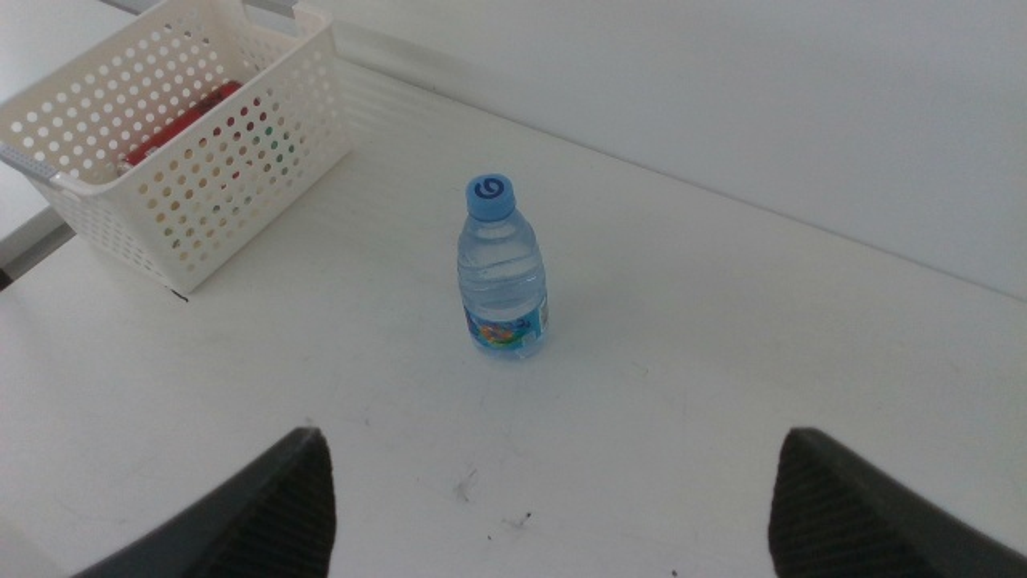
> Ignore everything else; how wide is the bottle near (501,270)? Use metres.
0.060 m
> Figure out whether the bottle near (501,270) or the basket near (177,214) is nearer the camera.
The bottle
